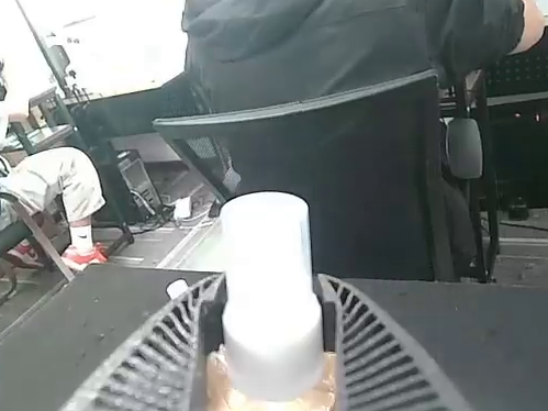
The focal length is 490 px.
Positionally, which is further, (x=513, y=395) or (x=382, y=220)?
(x=382, y=220)

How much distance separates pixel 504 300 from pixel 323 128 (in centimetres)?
28.3

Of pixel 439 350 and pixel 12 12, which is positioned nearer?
pixel 439 350

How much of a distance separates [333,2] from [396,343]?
58.0 cm

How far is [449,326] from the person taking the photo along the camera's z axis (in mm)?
453

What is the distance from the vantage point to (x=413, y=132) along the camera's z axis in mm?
609

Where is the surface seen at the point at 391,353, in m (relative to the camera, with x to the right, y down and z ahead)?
(0.023, 0.029, 0.097)

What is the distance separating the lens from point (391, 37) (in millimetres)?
608

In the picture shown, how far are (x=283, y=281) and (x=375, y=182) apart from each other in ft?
1.841

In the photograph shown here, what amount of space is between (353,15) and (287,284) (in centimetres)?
56.1

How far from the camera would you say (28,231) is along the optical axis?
6.088ft

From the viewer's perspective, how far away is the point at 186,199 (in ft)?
7.782

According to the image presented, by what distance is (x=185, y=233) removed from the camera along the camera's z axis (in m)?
2.132

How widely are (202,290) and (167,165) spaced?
8.320 ft

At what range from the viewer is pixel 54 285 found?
2065mm

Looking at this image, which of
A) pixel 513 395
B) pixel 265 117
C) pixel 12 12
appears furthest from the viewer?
pixel 12 12

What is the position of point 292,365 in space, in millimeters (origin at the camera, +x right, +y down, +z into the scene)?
(5, 39, 120)

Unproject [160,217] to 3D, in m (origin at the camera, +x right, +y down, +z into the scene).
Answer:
(-0.517, 0.053, 2.321)

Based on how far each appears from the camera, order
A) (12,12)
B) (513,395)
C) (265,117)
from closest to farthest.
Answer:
(513,395)
(265,117)
(12,12)

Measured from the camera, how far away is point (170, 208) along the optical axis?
235.9 cm

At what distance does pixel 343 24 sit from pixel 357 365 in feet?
1.903

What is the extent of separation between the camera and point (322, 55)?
63.0 centimetres

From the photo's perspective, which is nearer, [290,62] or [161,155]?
[290,62]
